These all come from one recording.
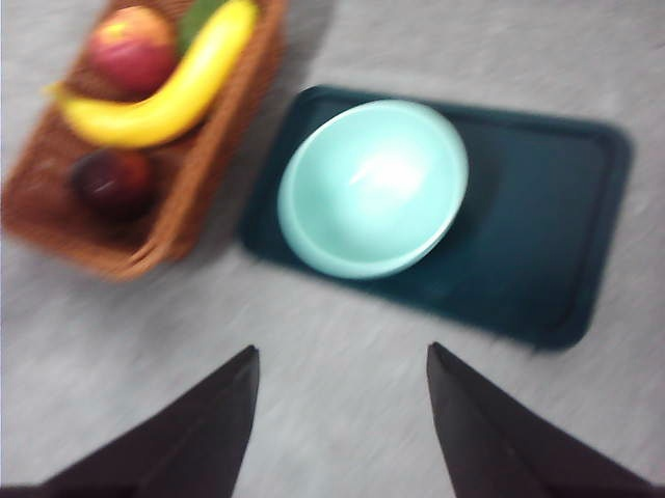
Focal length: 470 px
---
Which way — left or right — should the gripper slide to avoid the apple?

right

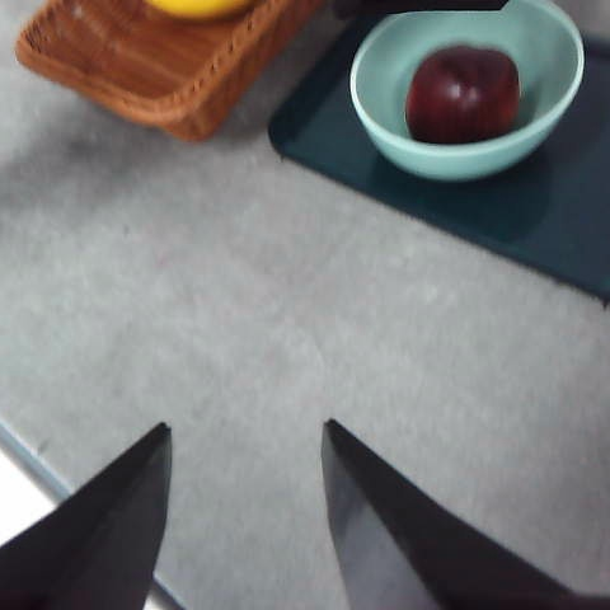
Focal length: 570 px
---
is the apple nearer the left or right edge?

right

